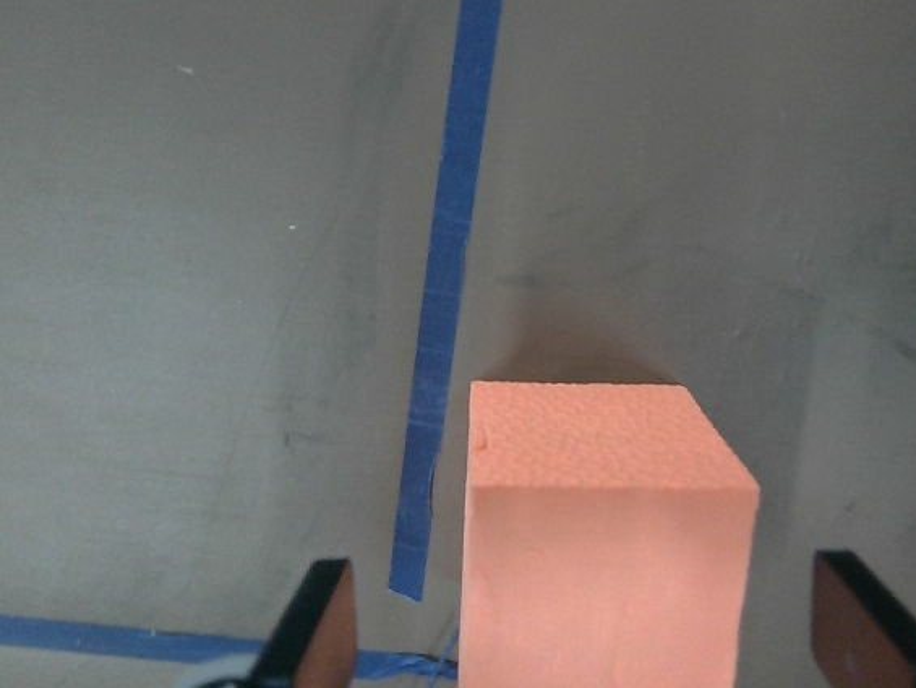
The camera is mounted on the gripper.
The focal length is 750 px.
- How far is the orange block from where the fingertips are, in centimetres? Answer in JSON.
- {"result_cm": 2}
